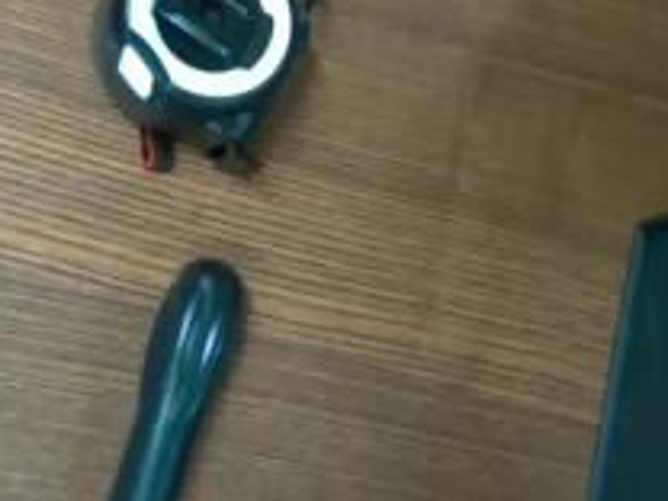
> How far from the camera would you say the point at (297, 191) is, in inches? Roughly is fine.
12
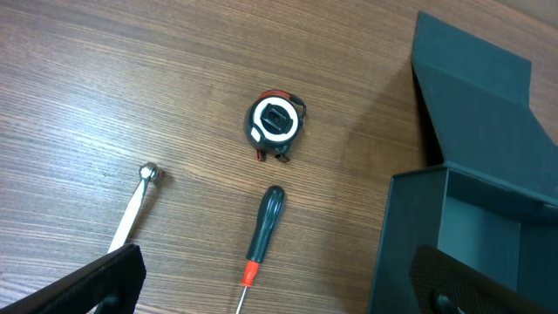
> How far from the camera would you say the point at (306, 219) is, in inches? Roughly is fine.
12
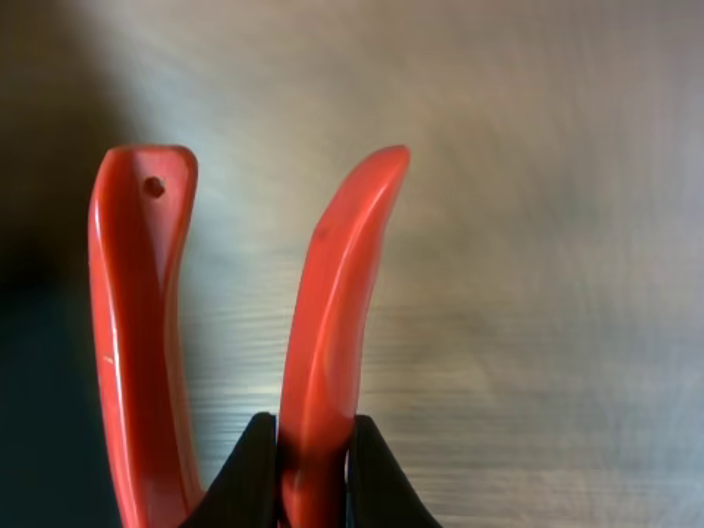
> How far from the camera would you say the point at (295, 277) is, in inches? Roughly is fine.
6
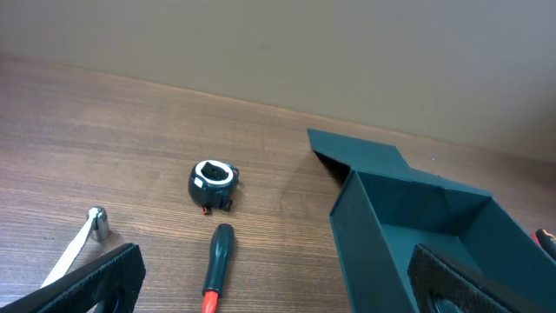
> How far from the camera would you say the point at (464, 89) is, in inches? Roughly is fine.
25
